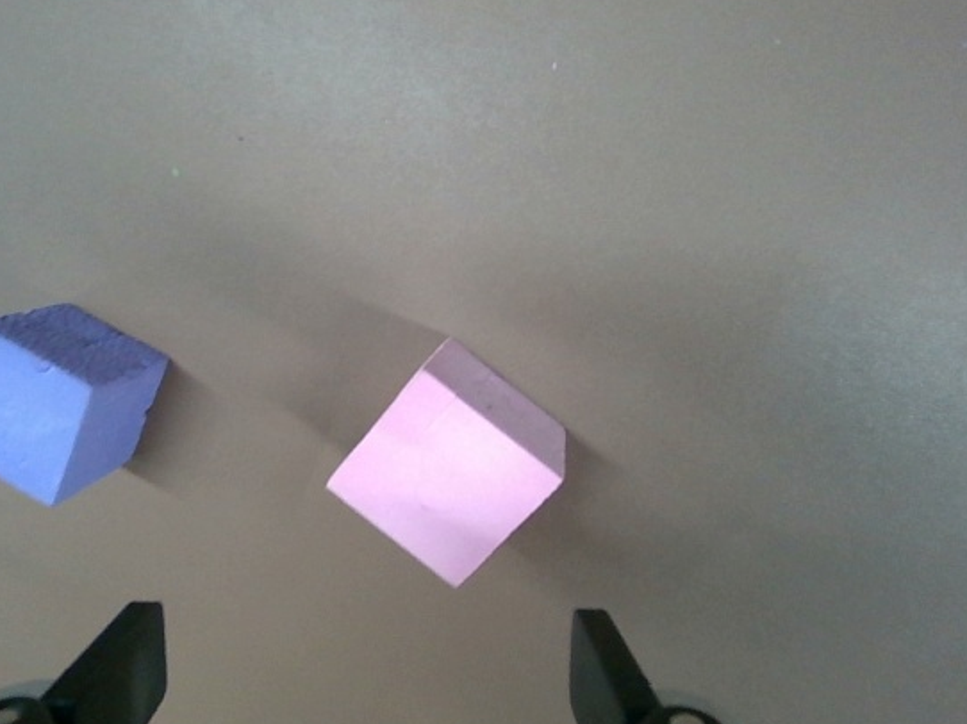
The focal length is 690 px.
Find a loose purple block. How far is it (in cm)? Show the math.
Pixel: (49, 405)
Edges: (2, 480), (90, 316)
Span in pixels = sqrt((90 - 2)^2 + (480 - 316)^2) = 186 px
Real span: about 8.1 cm
Distance from the camera = focal length * real span / span in pixels = 690 * 8.1 / 186 = 30.0 cm
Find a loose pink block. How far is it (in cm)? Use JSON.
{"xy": [452, 466], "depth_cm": 24.6}
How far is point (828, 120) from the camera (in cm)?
24.5
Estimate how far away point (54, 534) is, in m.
0.364
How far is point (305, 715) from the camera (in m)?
0.361
